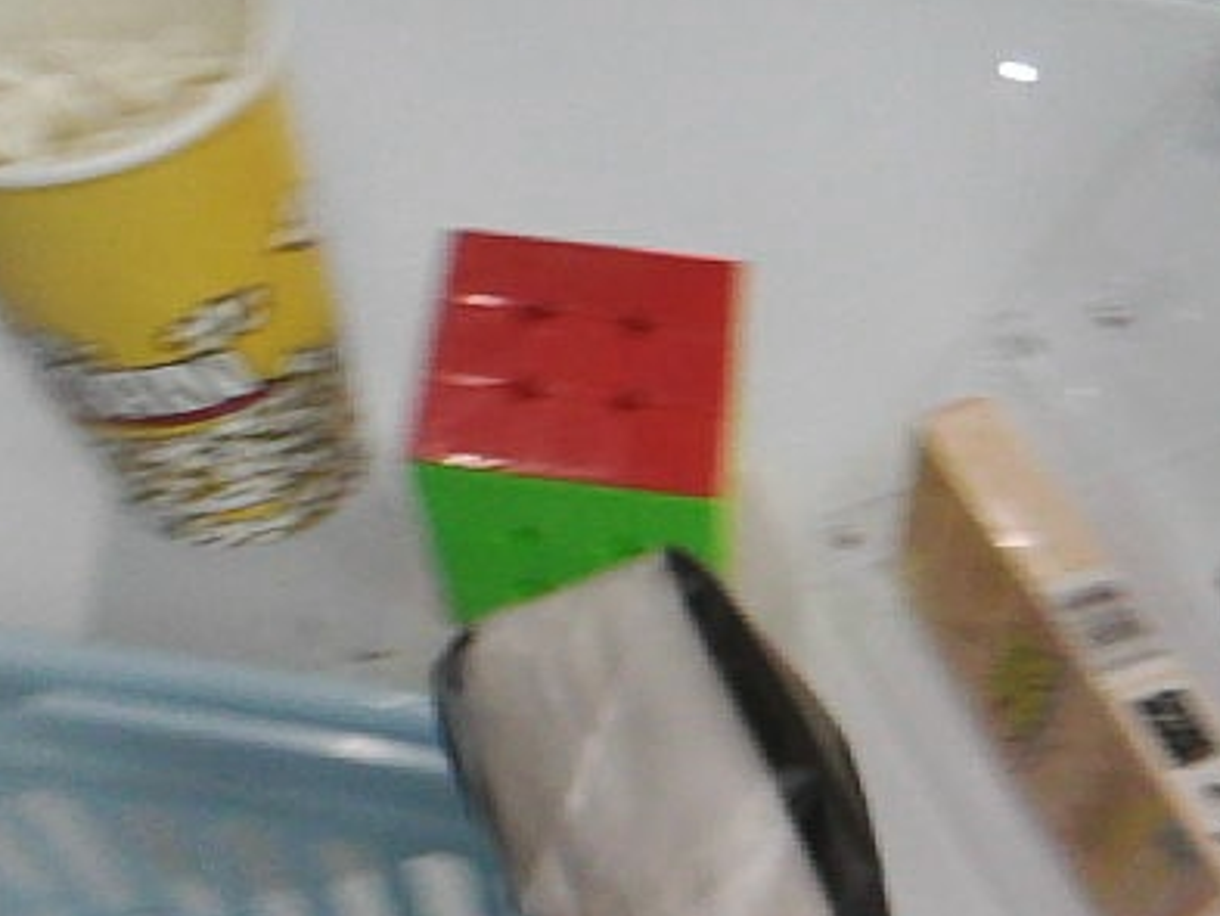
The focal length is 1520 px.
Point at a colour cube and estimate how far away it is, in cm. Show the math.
Location: (578, 414)
Endpoints: (414, 424), (730, 442)
Size in the image = sqrt((730 - 414)**2 + (442 - 424)**2) = 317 px
Real size ~ 6.3 cm
Distance = focal length * real size / size in the image = 1520 * 6.3 / 317 = 30.2 cm
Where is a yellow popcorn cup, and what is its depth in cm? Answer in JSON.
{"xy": [110, 256], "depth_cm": 36.8}
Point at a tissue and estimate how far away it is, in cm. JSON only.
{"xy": [656, 874], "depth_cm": 9.4}
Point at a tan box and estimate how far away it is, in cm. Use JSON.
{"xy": [1106, 725], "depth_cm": 39.7}
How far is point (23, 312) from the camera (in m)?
0.391
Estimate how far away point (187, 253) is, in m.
0.379
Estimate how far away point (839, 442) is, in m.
0.537
